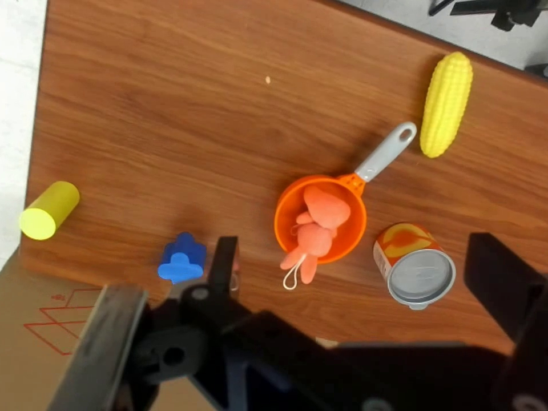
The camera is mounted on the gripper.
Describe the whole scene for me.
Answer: A wooden tabletop is seen from above with a few small objects spread across it, including an orange cup with a grey handle holding a soft coral-coloured plush, a can, a yellow corn cob, a yellow cylinder and a blue flower-like piece. Dark gripper parts cover much of the bottom edge. Part of a cardboard surface with red line markings shows at the lower left.
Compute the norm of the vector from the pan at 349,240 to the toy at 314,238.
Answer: It's about 4.1 centimetres.
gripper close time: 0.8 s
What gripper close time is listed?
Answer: 0.8 s
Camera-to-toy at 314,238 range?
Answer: 38.4 centimetres, roughly.
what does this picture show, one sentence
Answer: A top-down view of a wood-grain table with toy-like items and a can on it, with black gripper hardware in the foreground.
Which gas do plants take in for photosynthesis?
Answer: Carbon dioxide
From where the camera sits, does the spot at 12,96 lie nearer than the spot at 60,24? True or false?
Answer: false
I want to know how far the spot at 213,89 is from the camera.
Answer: The depth is 36.9 centimetres.
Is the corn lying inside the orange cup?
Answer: No, it's on the table.
